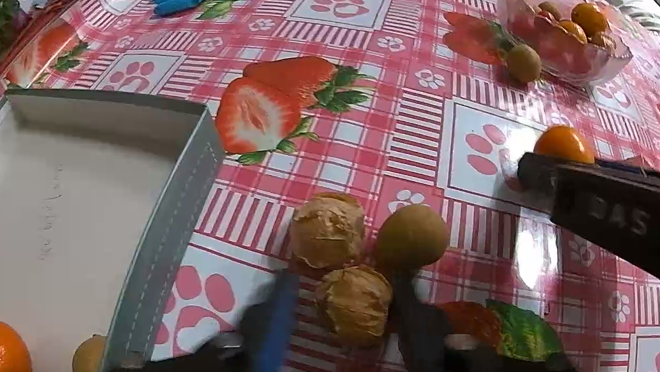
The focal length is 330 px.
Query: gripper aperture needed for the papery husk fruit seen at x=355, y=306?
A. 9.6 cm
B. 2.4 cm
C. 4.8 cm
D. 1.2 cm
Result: B
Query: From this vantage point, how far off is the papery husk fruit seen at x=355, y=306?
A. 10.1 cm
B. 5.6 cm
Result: A
